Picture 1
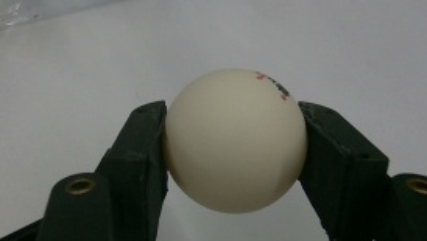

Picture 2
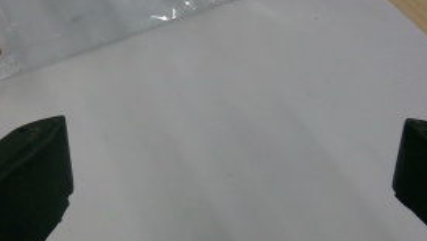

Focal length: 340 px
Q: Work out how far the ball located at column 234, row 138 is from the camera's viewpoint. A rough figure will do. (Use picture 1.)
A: 0.07 metres
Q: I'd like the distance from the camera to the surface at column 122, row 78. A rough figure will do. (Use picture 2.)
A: 0.26 metres
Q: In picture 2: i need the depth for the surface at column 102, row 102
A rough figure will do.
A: 0.25 metres
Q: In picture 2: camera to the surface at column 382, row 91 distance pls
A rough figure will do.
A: 0.28 metres
